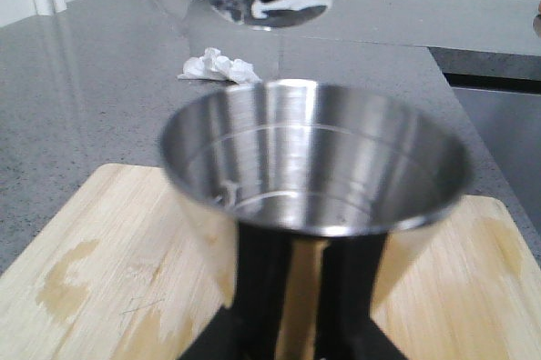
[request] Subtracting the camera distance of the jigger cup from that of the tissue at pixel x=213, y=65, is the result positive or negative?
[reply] positive
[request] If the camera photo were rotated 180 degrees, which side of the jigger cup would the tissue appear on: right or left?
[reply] right
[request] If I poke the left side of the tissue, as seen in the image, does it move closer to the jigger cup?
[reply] yes
